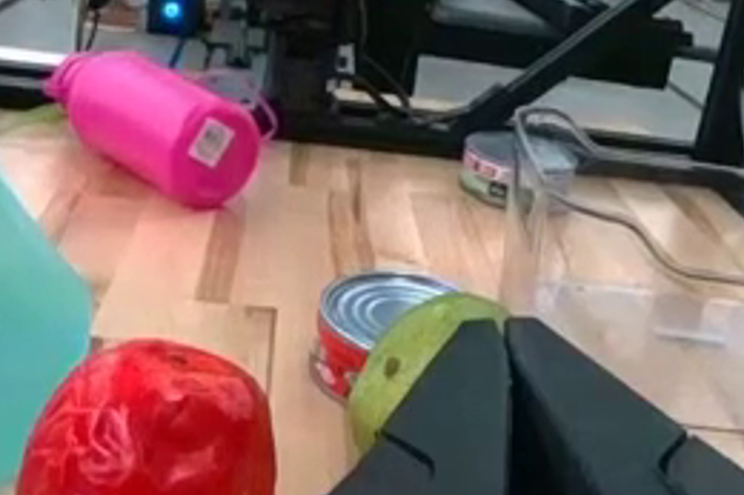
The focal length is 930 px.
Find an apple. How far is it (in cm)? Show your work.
Pixel: (147, 473)
Opposite edges: (31, 443), (274, 448)
Span in the image = sqrt((274 - 31)^2 + (448 - 443)^2) = 243 px
Real span ≈ 7.3 cm
Distance = focal length * real span / span in the image = 930 * 7.3 / 243 = 27.9 cm
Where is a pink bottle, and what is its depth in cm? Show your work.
Pixel: (147, 115)
Opposite edges: (126, 167), (181, 76)
Span in the image = sqrt((181 - 126)^2 + (167 - 76)^2) = 106 px
Real span ≈ 6.9 cm
Distance = focal length * real span / span in the image = 930 * 6.9 / 106 = 60.5 cm
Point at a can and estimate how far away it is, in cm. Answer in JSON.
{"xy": [370, 299], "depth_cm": 44.5}
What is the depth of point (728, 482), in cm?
6.7
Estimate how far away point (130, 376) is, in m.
0.284
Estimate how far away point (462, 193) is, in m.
0.701
